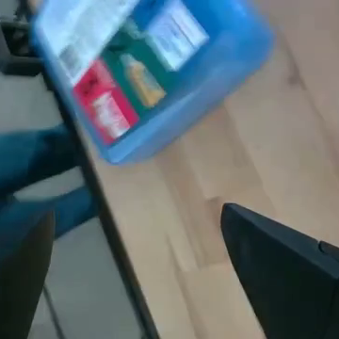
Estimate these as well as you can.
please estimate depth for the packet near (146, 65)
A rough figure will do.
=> In camera coordinates, the packet near (146, 65) has a depth of 18 centimetres.
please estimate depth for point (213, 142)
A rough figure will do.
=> In camera coordinates, point (213, 142) has a depth of 22 centimetres.
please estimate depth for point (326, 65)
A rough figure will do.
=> In camera coordinates, point (326, 65) has a depth of 18 centimetres.
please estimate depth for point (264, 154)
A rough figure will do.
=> In camera coordinates, point (264, 154) has a depth of 20 centimetres.
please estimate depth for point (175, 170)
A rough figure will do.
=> In camera coordinates, point (175, 170) has a depth of 24 centimetres.
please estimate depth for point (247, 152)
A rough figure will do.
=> In camera coordinates, point (247, 152) has a depth of 21 centimetres.
